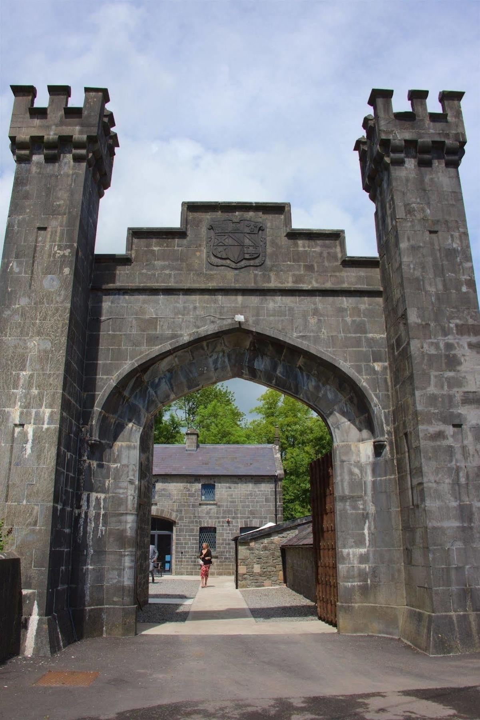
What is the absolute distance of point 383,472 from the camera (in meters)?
8.45

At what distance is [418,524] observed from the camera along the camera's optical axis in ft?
24.6

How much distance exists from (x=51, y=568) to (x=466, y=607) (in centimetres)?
509

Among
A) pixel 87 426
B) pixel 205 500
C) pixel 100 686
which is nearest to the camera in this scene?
pixel 100 686

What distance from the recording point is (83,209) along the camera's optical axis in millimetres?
8805

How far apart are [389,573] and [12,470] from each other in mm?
5325

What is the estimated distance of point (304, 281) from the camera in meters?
9.36

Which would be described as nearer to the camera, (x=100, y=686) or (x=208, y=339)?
(x=100, y=686)

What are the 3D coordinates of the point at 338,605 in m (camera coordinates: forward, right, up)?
(8.15, 1.40, -3.50)

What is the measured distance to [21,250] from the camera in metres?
8.46

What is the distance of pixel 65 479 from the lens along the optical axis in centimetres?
774

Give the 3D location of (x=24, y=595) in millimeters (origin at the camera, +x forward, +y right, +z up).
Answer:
(6762, -2555, -2784)

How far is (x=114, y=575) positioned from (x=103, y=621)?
2.00 ft

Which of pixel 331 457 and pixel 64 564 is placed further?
pixel 331 457

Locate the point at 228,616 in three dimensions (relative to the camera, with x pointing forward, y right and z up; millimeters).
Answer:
(10977, -215, -4927)

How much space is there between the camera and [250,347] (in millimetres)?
9477

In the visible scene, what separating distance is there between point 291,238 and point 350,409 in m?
3.02

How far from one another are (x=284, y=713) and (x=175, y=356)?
5685mm

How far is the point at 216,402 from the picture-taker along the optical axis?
39.3 metres

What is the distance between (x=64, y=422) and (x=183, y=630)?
3822 mm

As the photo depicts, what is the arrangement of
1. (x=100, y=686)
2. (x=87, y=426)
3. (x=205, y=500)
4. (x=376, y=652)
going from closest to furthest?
(x=100, y=686), (x=376, y=652), (x=87, y=426), (x=205, y=500)

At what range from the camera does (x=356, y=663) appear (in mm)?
6215
